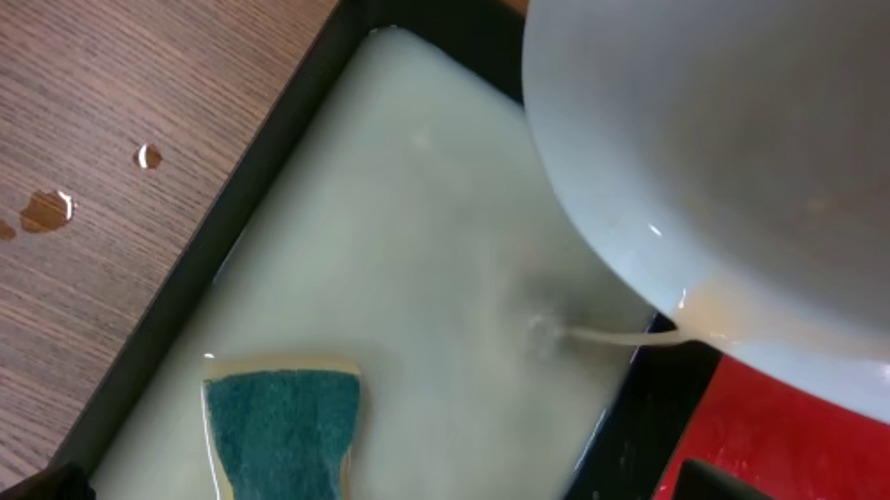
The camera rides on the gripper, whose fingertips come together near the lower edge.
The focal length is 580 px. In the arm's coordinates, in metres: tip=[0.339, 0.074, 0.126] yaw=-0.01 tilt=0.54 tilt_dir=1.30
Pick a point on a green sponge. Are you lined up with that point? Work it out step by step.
Green sponge: at (282, 403)
Going straight down, the gripper lands at: (331, 405)
Offset right in the picture ~ -0.017 m
Offset up in the picture ~ 0.002 m
Picture right, in the arm's axes = (cos(yaw), sin(yaw)) = (cos(-0.01), sin(-0.01)) = (1.000, -0.010)
Picture up, in the arm's axes = (-sin(yaw), cos(yaw)) = (0.010, 1.000)
Move = offset right * picture right + offset up * picture up = -0.017 * (1.000, -0.010) + 0.002 * (0.010, 1.000) = (-0.017, 0.002) m
Target = tip + move = (0.339, 0.074) + (-0.017, 0.002) = (0.322, 0.076) m
Length of the move = sqrt((-0.017)**2 + 0.002**2) = 0.017 m
Lined up (within 0.02 m)? 0.017 < 0.02, so yes
